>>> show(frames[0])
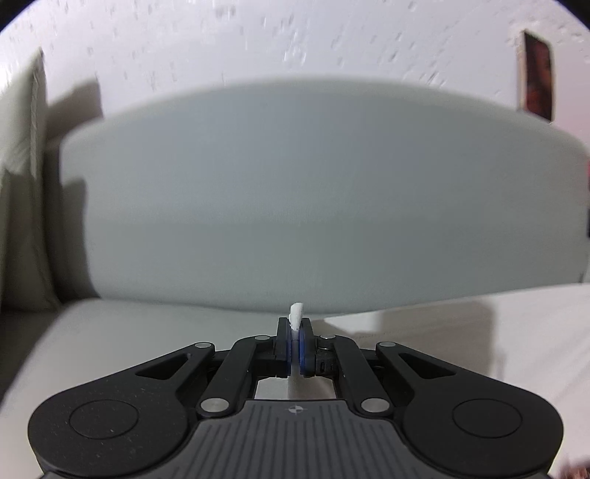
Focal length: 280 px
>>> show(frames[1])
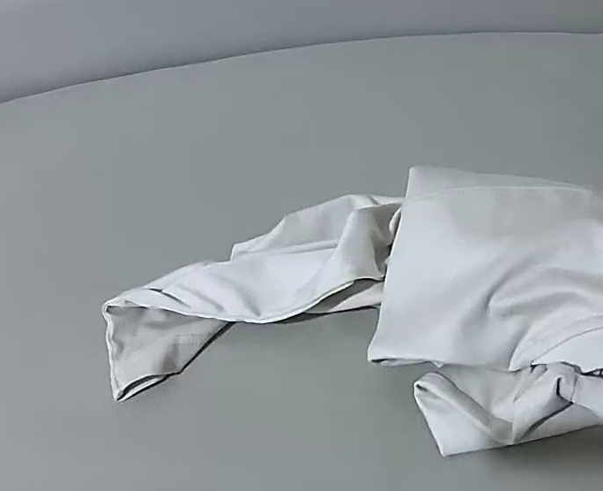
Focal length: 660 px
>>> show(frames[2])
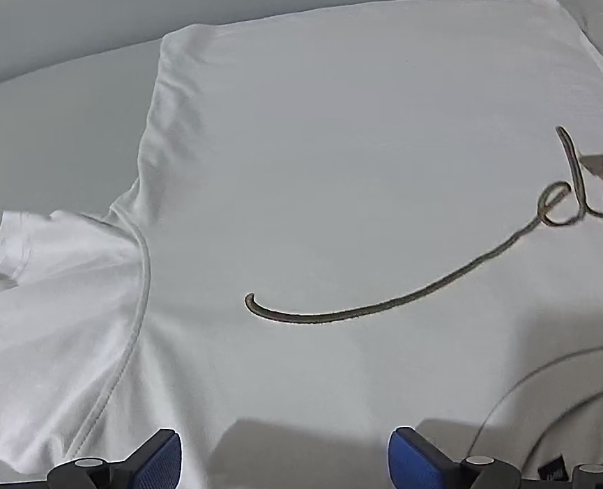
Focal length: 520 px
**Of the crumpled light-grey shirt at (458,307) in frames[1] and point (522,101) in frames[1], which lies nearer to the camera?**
crumpled light-grey shirt at (458,307) in frames[1]

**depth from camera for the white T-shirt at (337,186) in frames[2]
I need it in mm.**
286

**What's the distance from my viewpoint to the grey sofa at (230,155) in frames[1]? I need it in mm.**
516

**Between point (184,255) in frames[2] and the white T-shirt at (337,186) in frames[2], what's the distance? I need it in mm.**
91

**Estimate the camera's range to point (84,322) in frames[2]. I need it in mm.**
237

